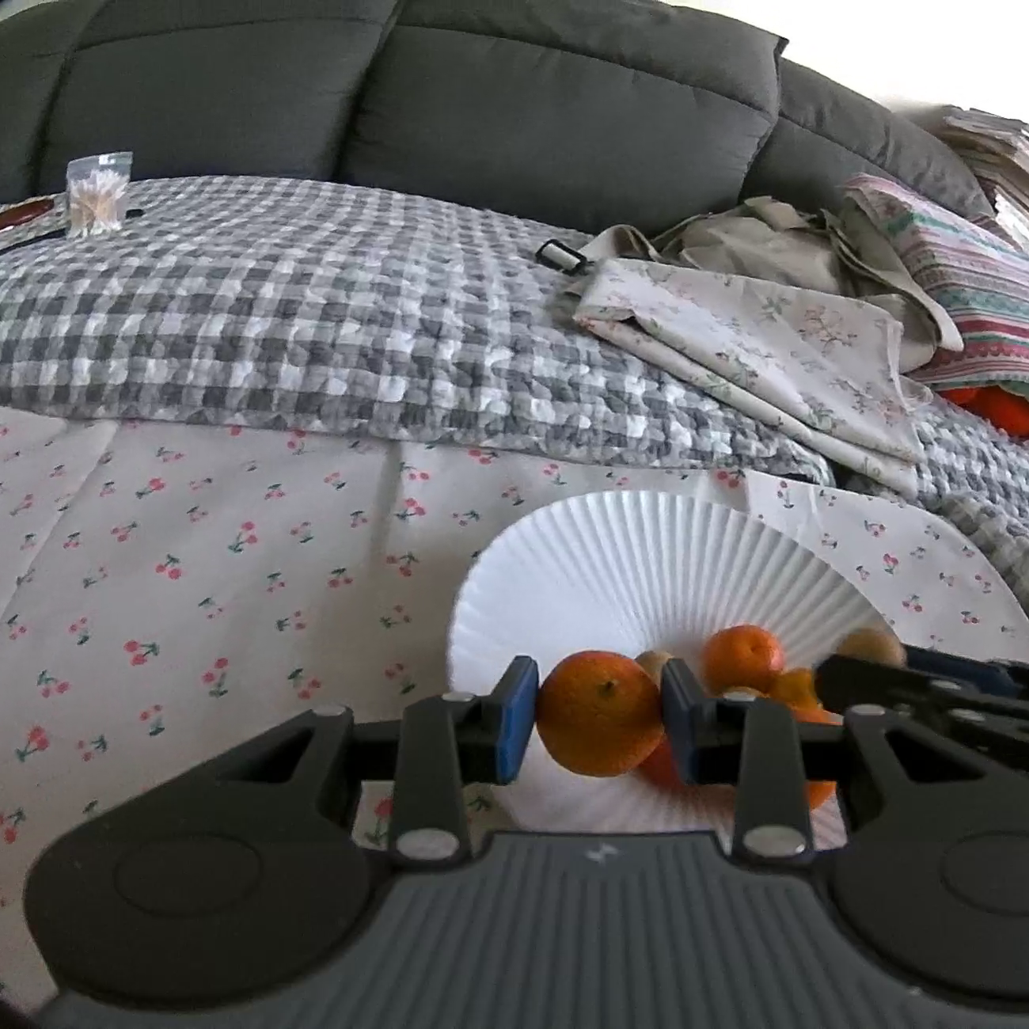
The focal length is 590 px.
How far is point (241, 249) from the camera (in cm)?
34.2
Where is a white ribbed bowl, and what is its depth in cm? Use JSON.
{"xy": [628, 573], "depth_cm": 27.2}
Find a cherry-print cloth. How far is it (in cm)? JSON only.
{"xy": [179, 587], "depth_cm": 21.4}
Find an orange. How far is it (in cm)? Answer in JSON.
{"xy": [597, 701], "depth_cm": 13.3}
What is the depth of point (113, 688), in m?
0.17
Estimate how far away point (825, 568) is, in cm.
29.4
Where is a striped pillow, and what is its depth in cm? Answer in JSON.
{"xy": [1027, 341], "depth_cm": 50.9}
